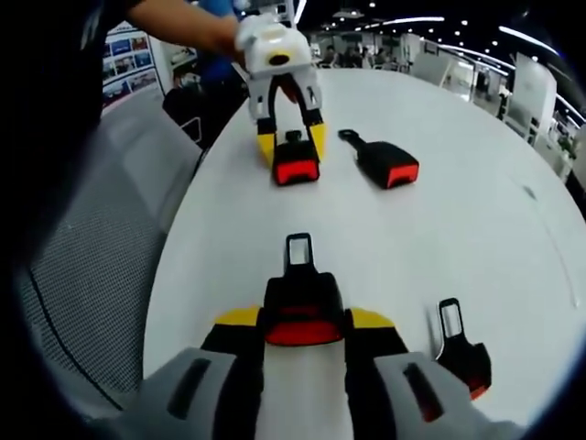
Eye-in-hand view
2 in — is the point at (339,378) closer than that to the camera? Nope.
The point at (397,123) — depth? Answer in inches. Looks like 12.7 in.
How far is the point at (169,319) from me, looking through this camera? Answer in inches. It's roughly 5.2 in from the lens.
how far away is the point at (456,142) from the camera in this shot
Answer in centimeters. It's 26.8 cm away.
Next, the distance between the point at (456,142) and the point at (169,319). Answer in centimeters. ~52.2 cm
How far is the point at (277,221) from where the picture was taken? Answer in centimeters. Roughly 19.0 cm from the viewpoint.
